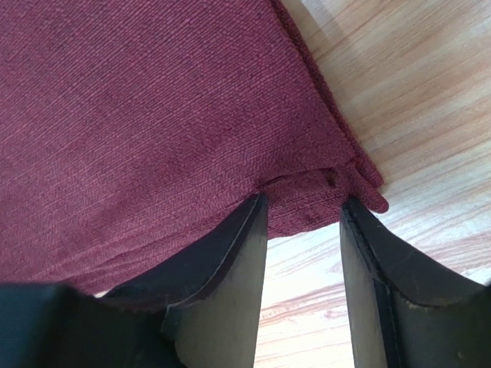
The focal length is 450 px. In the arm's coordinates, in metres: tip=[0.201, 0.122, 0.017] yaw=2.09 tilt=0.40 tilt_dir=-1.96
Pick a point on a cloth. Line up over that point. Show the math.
Cloth: pixel (102, 99)
Going straight down, the gripper lands at: (307, 201)
Error right in the picture ~ -0.072 m
Error up in the picture ~ 0.031 m
Picture right, in the arm's axes = (cos(yaw), sin(yaw)) = (cos(2.09), sin(2.09)) = (-0.496, 0.868)
Picture up, in the arm's axes = (-sin(yaw), cos(yaw)) = (-0.868, -0.496)
Move = error right * picture right + error up * picture up = -0.072 * (-0.496, 0.868) + 0.031 * (-0.868, -0.496) = (0.009, -0.078) m
Goal = tip + move = (0.201, 0.122) + (0.009, -0.078) = (0.210, 0.044) m
Distance to move = sqrt(0.009**2 + (-0.078)**2) = 0.079 m
Already lined up (within 0.02 m)? 0.079 >= 0.02, so no
